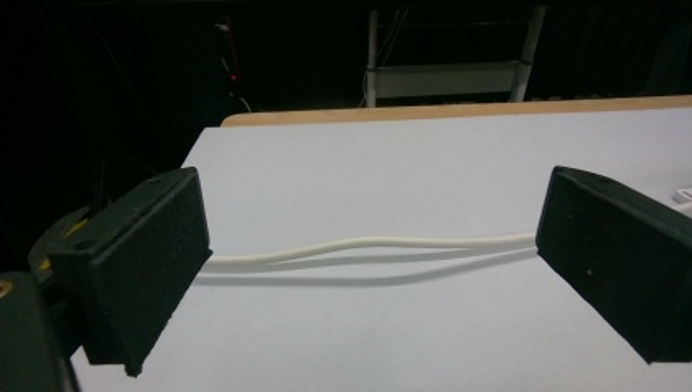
What's the z-distance of point (x=354, y=355) from the camera? [centimeters] A rough figure will do.
19 centimeters
Is the distance from the camera to point (x=304, y=358) smaller than the distance from the camera to point (x=328, y=302)? Write 1 for yes and 0 for no.
1
How much extra distance from the camera does point (x=270, y=250) have compared with point (x=669, y=252)? [centimeters] A rough figure will do.
20 centimeters
Quick sanity check: point (x=113, y=350) more than 2.6 centimeters out from the camera? Write 1 for yes and 0 for no.
1
From the camera, how far is point (x=237, y=253)? [centimeters] A rough figure will do.
26 centimeters
